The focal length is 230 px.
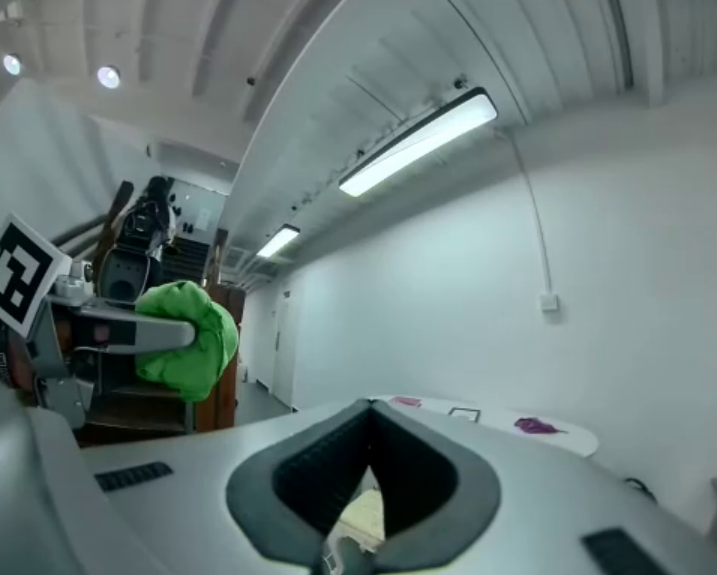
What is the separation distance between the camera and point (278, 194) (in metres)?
2.223

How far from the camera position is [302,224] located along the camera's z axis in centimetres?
284.0

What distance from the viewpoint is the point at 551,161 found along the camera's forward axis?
3.167ft

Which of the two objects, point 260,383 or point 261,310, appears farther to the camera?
point 261,310

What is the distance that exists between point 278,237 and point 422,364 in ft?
6.635

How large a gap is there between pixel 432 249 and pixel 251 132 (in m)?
4.273

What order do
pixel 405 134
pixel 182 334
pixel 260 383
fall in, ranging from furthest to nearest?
1. pixel 260 383
2. pixel 405 134
3. pixel 182 334

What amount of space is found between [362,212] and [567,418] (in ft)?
7.766

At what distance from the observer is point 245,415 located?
248.8 centimetres

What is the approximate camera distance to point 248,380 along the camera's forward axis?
442.6 cm

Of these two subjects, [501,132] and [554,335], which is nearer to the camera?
[554,335]

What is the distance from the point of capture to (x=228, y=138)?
3707mm

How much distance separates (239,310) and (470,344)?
120.1cm

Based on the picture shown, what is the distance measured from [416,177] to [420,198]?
246 mm

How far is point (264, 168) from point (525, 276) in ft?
6.156

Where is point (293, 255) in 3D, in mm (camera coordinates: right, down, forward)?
(-1084, -525, 3709)

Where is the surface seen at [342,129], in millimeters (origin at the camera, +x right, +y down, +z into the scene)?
(-121, -1115, 1436)

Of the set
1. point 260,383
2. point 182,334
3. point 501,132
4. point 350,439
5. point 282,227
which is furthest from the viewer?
point 260,383

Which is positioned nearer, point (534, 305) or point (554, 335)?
point (554, 335)

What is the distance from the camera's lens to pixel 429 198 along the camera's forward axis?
1666 mm

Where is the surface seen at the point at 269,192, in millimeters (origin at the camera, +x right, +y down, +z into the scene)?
(-925, -976, 2194)

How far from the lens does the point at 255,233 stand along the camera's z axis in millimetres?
3084

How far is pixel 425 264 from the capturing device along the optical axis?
5.205 ft
